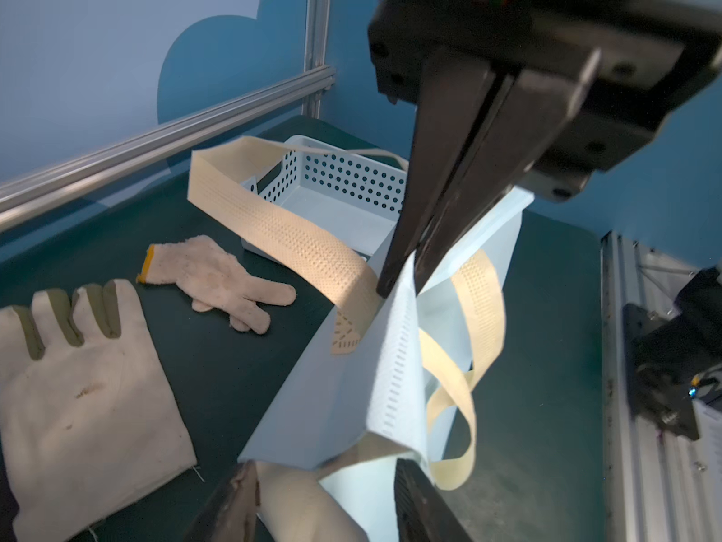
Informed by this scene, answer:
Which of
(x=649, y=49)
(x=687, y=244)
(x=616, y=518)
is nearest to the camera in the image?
(x=649, y=49)

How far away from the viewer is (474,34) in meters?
0.105

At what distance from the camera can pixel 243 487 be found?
7.8cm

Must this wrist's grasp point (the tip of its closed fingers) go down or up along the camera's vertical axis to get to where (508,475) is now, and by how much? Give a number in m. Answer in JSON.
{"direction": "down", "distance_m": 0.133}

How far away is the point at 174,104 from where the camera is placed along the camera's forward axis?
18.71 inches

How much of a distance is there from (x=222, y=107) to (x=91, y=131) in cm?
21.1

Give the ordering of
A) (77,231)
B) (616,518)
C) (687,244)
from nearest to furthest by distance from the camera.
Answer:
(616,518), (77,231), (687,244)

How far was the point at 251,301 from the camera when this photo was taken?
1.162 ft

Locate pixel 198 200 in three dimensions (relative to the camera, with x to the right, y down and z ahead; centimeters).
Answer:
(-8.5, -3.4, 15.2)

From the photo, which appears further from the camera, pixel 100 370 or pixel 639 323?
pixel 639 323

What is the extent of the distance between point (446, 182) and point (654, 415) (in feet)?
1.492

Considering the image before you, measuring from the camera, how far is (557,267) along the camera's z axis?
55.3 cm

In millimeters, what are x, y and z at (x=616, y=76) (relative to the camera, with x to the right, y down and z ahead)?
(73, -52, 101)

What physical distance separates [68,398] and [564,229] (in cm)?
78.8

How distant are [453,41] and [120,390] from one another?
1.135 ft

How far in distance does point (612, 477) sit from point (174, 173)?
0.707 meters

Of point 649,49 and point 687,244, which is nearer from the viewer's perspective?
point 649,49

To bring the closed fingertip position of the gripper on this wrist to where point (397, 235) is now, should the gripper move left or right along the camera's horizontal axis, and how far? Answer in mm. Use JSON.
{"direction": "right", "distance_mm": 23}

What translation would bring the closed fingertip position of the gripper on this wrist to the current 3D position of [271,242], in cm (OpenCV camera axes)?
(-3.2, -6.9, 4.8)

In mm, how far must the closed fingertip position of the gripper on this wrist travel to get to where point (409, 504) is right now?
27

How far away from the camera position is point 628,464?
344 millimetres

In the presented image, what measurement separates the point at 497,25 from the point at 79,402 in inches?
14.73

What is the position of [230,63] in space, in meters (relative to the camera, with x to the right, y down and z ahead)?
(-0.235, -0.343, 0.544)

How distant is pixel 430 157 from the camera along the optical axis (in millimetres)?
113

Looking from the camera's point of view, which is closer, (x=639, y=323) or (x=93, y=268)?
(x=93, y=268)

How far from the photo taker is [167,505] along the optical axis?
0.722 ft

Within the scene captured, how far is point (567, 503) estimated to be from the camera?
304 millimetres
